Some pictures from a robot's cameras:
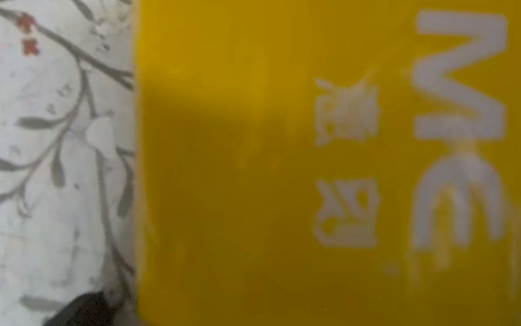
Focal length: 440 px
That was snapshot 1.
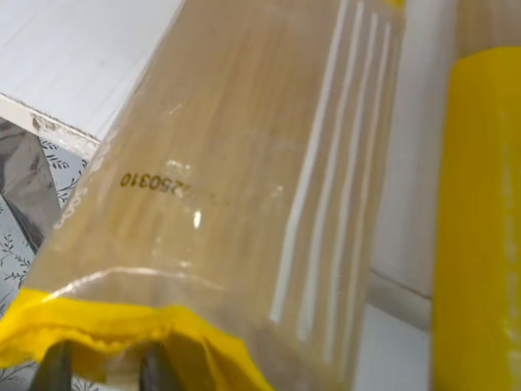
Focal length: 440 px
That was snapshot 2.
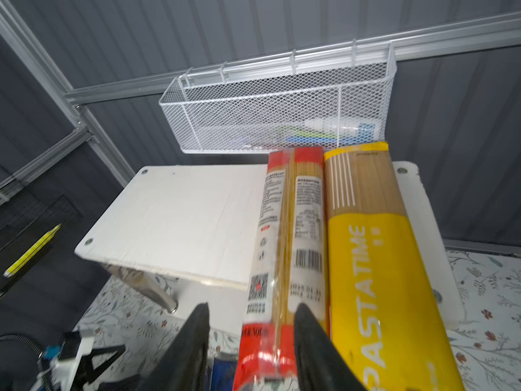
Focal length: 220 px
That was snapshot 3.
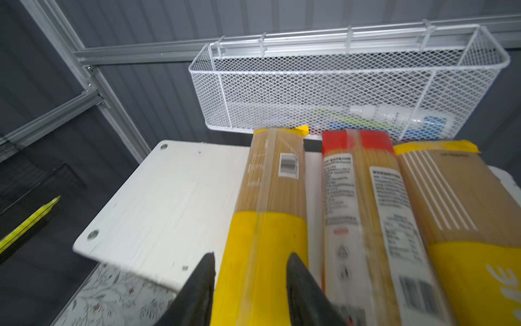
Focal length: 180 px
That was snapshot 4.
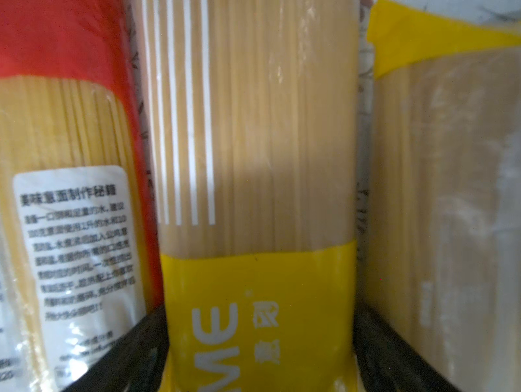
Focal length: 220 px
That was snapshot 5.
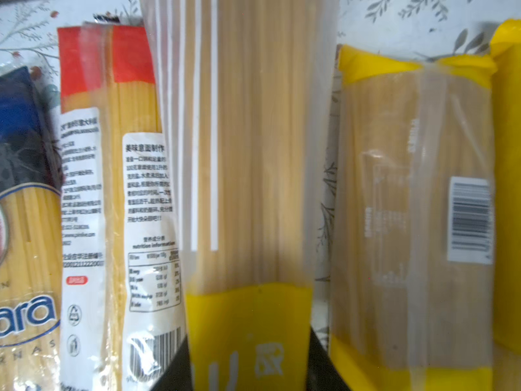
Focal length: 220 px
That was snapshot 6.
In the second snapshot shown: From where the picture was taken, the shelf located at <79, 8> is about 179 millimetres away.
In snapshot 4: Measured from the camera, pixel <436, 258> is 156 millimetres away.
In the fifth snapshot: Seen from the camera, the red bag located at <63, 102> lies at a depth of 76 millimetres.
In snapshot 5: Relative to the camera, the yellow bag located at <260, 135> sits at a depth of 74 millimetres.
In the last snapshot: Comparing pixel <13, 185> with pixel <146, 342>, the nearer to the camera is pixel <146, 342>.
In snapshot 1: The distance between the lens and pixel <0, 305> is 115 millimetres.
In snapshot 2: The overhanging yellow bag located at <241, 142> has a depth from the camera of 112 millimetres.
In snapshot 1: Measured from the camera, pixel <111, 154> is 104 millimetres away.
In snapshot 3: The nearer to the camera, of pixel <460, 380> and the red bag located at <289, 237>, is pixel <460, 380>.
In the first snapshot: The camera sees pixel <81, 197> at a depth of 107 millimetres.
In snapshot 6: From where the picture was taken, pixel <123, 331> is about 117 millimetres away.
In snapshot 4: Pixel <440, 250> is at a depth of 157 millimetres.
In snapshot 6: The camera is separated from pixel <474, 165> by 111 millimetres.
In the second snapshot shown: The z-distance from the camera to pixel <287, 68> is 129 millimetres.
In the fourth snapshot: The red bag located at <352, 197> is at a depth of 187 millimetres.
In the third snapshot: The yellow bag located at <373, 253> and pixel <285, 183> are 130 millimetres apart.
